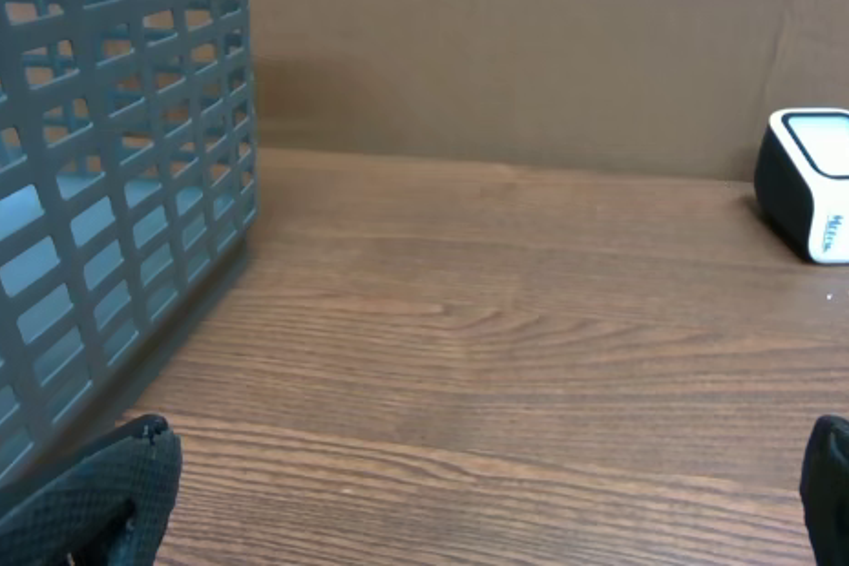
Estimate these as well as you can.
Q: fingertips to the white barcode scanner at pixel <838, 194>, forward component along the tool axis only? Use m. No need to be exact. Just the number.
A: 0.34
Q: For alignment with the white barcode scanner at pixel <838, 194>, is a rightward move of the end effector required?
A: yes
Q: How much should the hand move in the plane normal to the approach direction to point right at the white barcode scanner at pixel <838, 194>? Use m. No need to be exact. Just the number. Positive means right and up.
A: (0.26, -0.09)
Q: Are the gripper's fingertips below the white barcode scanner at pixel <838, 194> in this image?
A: yes
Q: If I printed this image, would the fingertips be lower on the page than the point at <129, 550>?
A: no
